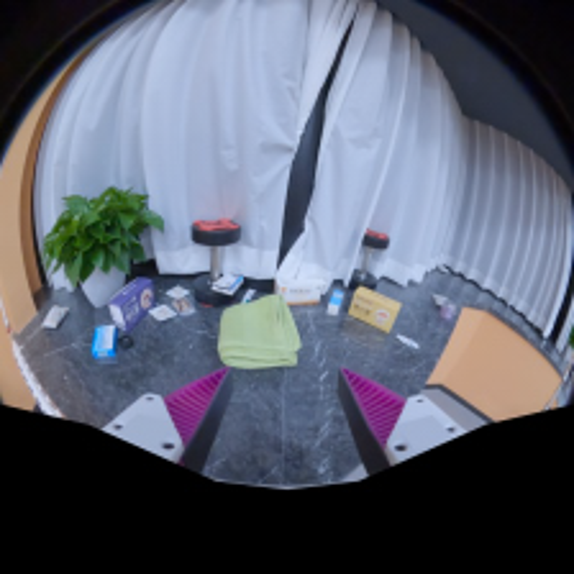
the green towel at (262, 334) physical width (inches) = 7.7
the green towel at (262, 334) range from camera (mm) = 564
